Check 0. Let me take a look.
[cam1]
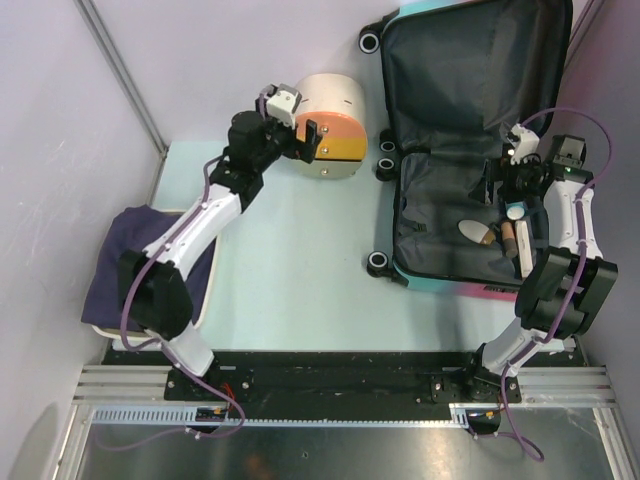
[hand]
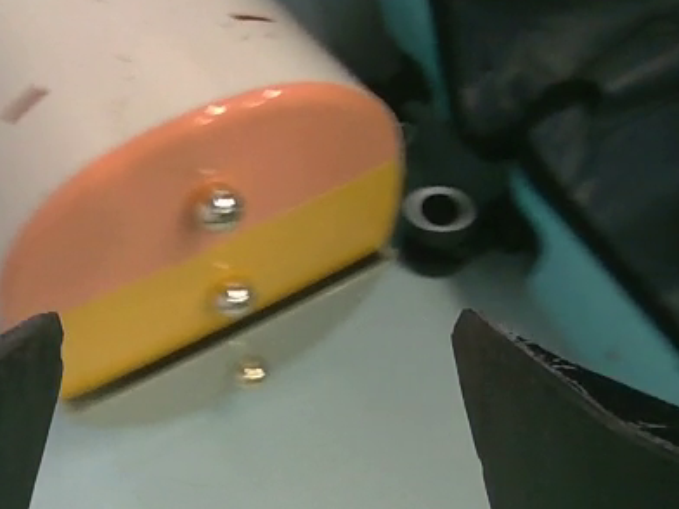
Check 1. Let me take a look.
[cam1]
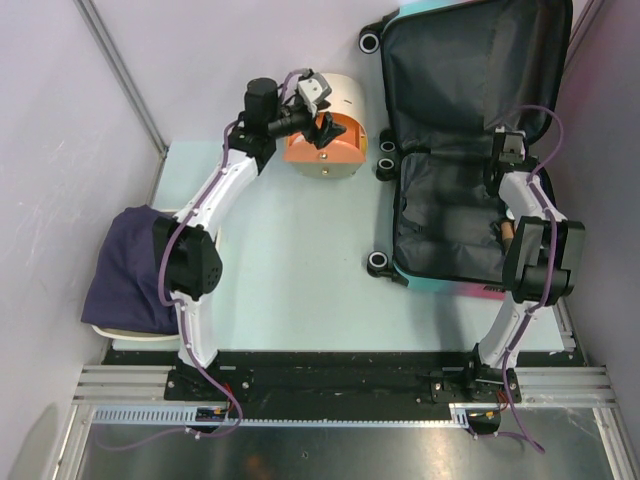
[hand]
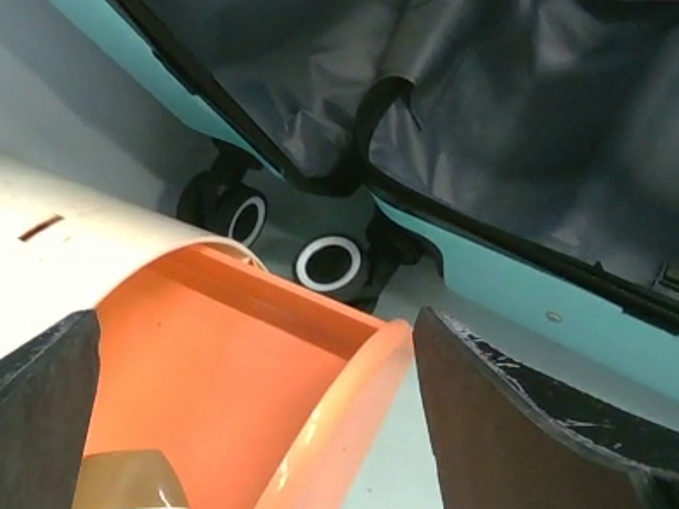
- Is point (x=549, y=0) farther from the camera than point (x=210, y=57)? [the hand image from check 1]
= yes
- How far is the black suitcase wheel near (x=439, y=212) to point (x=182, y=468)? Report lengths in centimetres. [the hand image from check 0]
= 25.5
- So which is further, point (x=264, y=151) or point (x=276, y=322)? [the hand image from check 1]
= point (x=264, y=151)
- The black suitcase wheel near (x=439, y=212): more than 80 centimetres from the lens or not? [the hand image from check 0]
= no
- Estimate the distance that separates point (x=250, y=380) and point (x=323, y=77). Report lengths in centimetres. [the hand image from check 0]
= 19.6
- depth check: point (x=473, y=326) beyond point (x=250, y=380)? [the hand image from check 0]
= no
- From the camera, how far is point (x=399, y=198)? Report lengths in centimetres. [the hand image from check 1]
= 42.0
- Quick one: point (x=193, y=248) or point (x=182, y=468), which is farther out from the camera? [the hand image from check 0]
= point (x=182, y=468)
